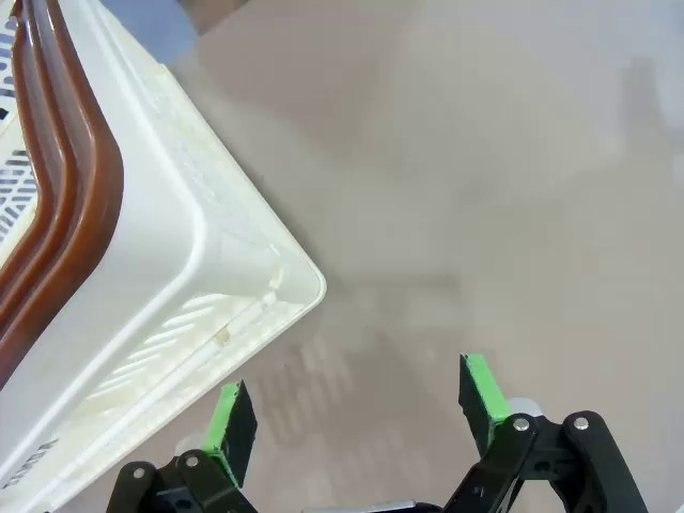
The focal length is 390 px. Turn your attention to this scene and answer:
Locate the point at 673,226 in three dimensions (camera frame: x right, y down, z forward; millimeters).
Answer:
(260, -29, 224)

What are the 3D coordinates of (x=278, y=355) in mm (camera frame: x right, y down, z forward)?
(-44, 63, 255)

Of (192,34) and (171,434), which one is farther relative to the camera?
(192,34)

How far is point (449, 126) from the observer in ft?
0.849

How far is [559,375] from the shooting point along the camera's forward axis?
0.744 ft

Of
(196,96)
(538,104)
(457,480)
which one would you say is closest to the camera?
(457,480)

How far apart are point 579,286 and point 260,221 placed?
0.221 m

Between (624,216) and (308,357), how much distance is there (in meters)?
0.252

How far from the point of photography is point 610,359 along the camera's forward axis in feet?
0.728

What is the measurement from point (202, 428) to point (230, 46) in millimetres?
313

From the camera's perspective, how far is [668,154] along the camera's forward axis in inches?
9.07

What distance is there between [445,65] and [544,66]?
0.084 meters

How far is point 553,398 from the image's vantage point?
0.225 metres

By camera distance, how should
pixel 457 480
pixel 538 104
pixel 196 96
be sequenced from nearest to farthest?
pixel 457 480 → pixel 538 104 → pixel 196 96

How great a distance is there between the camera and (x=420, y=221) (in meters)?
0.254

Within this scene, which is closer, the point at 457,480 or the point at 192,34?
the point at 457,480

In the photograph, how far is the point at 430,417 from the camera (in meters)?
0.236

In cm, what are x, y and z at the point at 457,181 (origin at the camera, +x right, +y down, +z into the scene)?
(7.9, -5.6, 25.3)

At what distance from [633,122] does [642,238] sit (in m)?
0.098

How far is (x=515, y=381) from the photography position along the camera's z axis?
0.231 metres

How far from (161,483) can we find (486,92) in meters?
0.300

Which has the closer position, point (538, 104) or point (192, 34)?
point (538, 104)

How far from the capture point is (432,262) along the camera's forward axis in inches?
9.81
